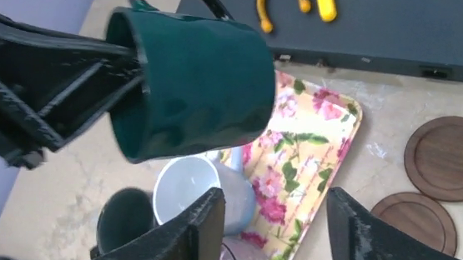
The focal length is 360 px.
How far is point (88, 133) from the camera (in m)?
0.608
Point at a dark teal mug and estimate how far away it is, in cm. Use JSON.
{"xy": [198, 111], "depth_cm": 19.2}
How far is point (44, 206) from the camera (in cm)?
60.8
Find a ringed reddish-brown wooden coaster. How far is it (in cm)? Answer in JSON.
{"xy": [406, 209], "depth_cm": 37.2}
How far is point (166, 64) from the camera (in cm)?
17.7
